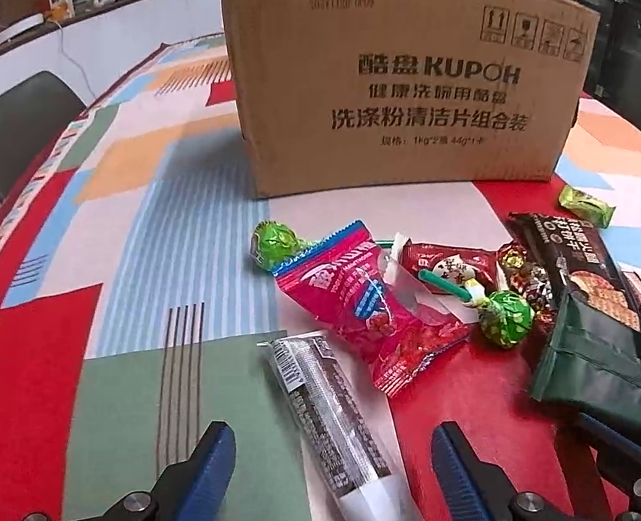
Measured from the camera, the closer of the point at (305, 230) and the point at (598, 393) is the point at (598, 393).
The camera sees the point at (496, 32) at a depth of 17.3 cm.
The scene depth at the point at (349, 118) is 21.0 cm.
Of the point at (376, 29) and the point at (576, 217), nearest the camera position is the point at (376, 29).
The direct distance between the point at (305, 230) and the point at (349, 118) works out to 7.1 cm.
The distance between the lens and the point at (510, 354) is 15.2 cm.
Straight-line distance, the point at (510, 354) to the point at (376, 29): 17.4 cm.
